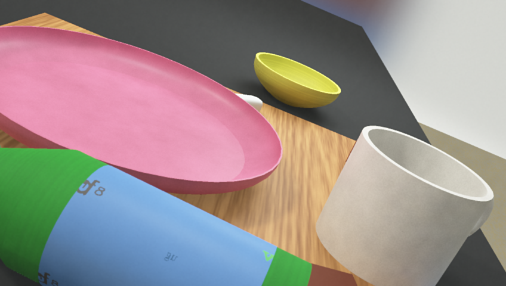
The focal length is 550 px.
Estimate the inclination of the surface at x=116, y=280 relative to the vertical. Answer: 11 degrees.
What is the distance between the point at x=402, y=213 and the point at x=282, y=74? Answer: 361 millimetres.
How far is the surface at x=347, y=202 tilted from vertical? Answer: 0 degrees.
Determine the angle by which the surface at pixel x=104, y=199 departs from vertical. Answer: 65 degrees.
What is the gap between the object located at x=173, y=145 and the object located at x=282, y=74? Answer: 101 millimetres.
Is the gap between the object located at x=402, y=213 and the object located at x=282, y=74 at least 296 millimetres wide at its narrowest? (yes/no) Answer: No.
